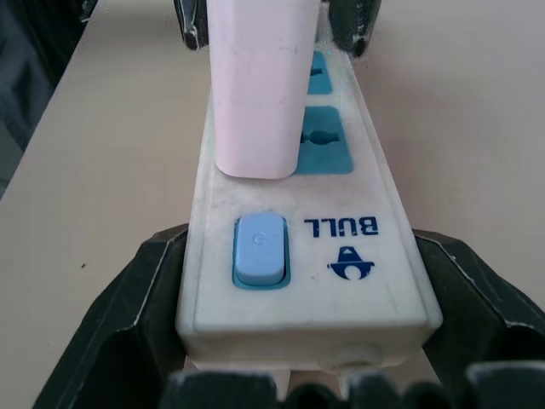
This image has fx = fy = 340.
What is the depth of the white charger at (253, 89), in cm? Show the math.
Real size ≈ 2.2 cm
Opposite edges: (211, 89), (306, 89)
Size in the image = 306 − 211 = 95 px
Depth = focal length × real size ÷ size in the image = 340 × 2.2 ÷ 95 = 7.9 cm
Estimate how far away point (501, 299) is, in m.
0.061
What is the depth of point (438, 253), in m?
0.075
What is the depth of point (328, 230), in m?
0.081
